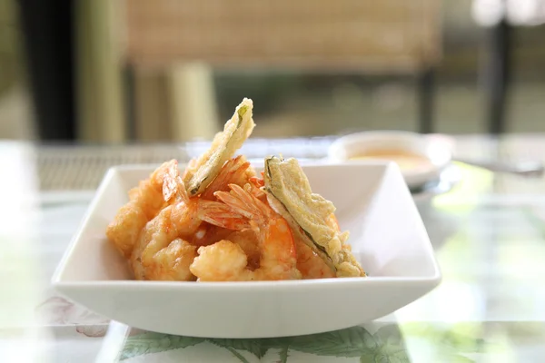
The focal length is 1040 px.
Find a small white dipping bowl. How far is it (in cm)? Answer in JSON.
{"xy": [392, 144], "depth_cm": 70.4}
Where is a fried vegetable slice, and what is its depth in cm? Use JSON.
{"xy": [309, 214], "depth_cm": 45.1}
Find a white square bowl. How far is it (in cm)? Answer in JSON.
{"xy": [264, 300], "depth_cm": 41.9}
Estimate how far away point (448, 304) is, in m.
0.488
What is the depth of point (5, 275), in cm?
52.5
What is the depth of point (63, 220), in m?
0.595
